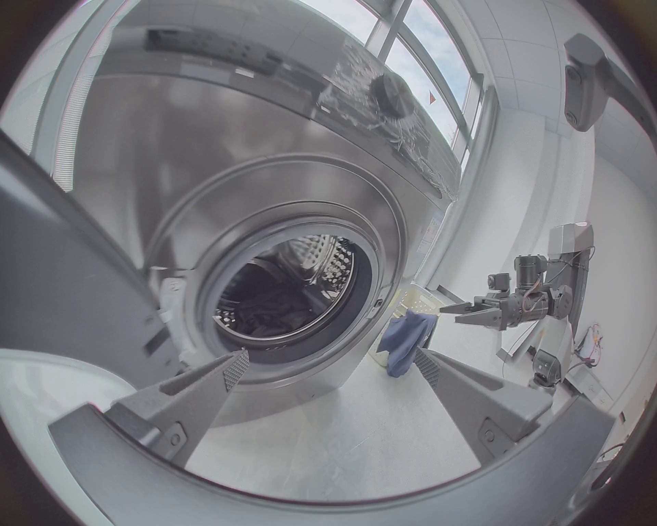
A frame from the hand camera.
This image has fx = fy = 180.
<question>Tell me the distance between the camera and the drum near x=288, y=293.</question>
<answer>55.9 centimeters</answer>
<question>The spot at x=179, y=321 — depth?</question>
<answer>16.9 centimeters</answer>
<question>What's the z-distance of the spot at x=240, y=200 from the camera?</question>
<answer>15.3 centimeters</answer>
<question>Please report how much more distance separates the camera from the spot at x=484, y=232 than from the spot at x=272, y=326.</question>
<answer>122.5 centimeters</answer>
<question>I need to know: is the spot at x=255, y=293 over 30 centimeters from the camera?</question>
<answer>Yes</answer>
<question>quick q: the spot at x=272, y=120 farther from cam than the spot at x=323, y=379?</question>
<answer>No</answer>
